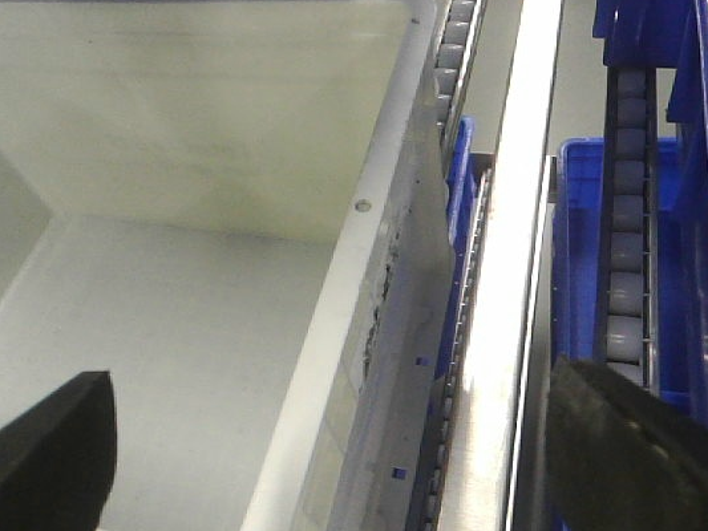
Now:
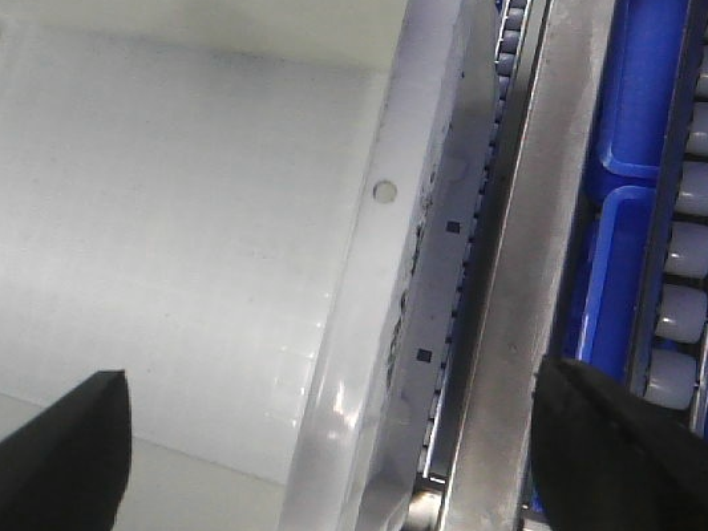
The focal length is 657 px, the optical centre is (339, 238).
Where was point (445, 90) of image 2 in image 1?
[403, 159]
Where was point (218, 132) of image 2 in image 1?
[223, 291]
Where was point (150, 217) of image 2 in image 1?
[156, 359]
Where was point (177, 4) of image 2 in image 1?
[203, 189]
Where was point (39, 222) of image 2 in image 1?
[52, 367]
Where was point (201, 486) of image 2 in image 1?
out of view
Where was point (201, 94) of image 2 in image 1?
[211, 263]
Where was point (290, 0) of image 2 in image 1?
[292, 180]
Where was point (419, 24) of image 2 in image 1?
[385, 119]
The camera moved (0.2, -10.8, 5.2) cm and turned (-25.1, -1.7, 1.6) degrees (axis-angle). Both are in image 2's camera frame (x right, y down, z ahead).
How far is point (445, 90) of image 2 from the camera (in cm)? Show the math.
Match in image 1: (403, 159)
Lens distortion: small
With the camera's turn undone = (403, 159) rotated by (25.1, 1.7, -1.6) degrees = (429, -175)
Disparity in y = -175 − 90 = -265 px
Pixels from centre = -175 − 238 = -413 px
Depth = (focal length × move down − pixels from centre × move ahead) / disparity = (657 × (-10.8) − (-413) × 5.2) / (-265) = (-7095.6 − (-2147.6)) / (-265) = -4948 / (-265) = 18.7 cm
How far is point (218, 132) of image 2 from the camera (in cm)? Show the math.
Match in image 1: (223, 291)
Lens distortion: small
With the camera's turn undone = (223, 291) rotated by (25.1, 1.7, -1.6) degrees = (234, -4)
Disparity in y = -4 − 132 = -136 px
Pixels from centre = -4 − 238 = -242 px
Depth = (focal length × move down − pixels from centre × move ahead) / disparity = (657 × (-10.8) − (-242) × 5.2) / (-136) = (-7095.6 − (-1258.4)) / (-136) = -5837.2 / (-136) = 42.9 cm
